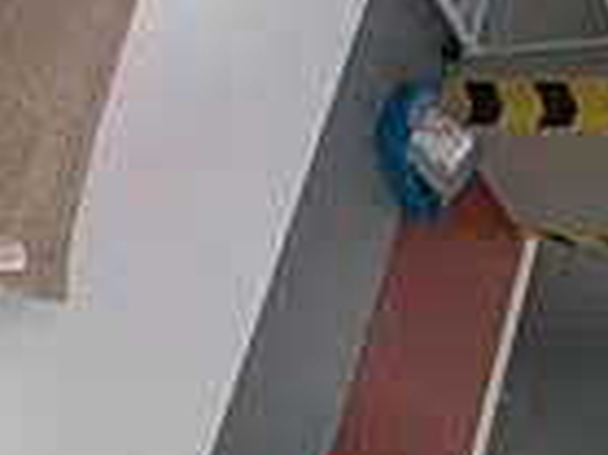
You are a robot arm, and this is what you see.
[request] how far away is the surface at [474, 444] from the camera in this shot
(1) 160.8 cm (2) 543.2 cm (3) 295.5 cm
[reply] (3) 295.5 cm
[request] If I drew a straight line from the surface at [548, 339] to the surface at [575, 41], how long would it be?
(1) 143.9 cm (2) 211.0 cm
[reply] (1) 143.9 cm
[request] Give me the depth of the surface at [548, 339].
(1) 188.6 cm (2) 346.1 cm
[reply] (2) 346.1 cm
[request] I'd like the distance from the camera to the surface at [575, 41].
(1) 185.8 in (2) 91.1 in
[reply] (2) 91.1 in
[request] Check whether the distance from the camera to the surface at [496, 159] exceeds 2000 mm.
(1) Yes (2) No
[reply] (1) Yes
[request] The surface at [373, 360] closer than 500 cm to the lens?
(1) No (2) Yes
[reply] (2) Yes
